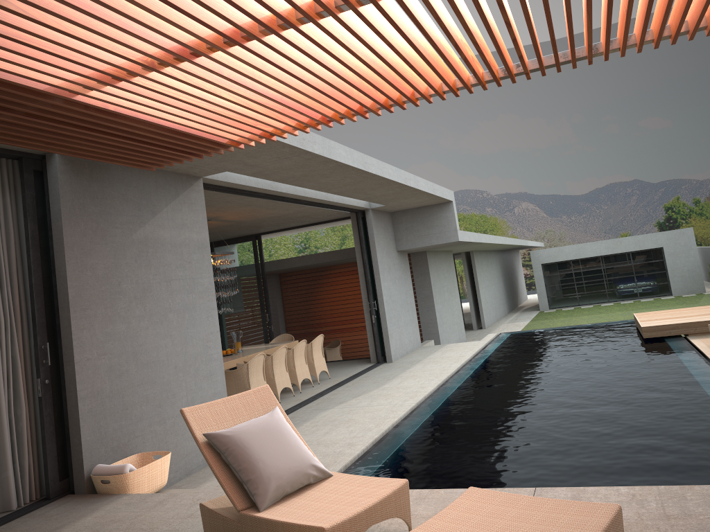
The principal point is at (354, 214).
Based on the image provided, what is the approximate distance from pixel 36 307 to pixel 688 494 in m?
4.99

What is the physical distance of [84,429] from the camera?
206 inches

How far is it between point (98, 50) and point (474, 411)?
237 inches

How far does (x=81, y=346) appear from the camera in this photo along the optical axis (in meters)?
5.35

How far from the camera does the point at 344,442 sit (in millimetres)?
6796

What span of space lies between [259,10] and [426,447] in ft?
15.6

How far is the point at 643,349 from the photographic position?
1011 centimetres

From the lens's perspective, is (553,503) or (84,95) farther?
(84,95)

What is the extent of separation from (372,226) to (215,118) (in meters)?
8.66

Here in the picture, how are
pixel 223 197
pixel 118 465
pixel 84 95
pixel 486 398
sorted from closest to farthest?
1. pixel 84 95
2. pixel 118 465
3. pixel 486 398
4. pixel 223 197

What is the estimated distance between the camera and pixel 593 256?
27.5 m

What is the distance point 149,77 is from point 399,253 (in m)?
11.3

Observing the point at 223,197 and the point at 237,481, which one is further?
the point at 223,197

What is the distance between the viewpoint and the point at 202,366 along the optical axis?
6865 millimetres

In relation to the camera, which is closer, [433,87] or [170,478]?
[433,87]

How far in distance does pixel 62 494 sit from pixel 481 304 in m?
19.5

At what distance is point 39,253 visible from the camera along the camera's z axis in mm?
5362

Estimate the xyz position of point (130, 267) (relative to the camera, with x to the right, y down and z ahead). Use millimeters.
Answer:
(-2227, 528, 6084)

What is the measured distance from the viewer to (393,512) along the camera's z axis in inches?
130

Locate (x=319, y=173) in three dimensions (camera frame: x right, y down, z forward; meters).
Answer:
(-0.48, -0.56, 8.35)

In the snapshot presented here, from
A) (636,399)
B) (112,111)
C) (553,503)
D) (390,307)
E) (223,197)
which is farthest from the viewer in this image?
(390,307)

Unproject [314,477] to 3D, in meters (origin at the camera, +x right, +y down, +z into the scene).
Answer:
(-0.24, 1.57, 3.65)

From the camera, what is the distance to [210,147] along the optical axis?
5486 mm
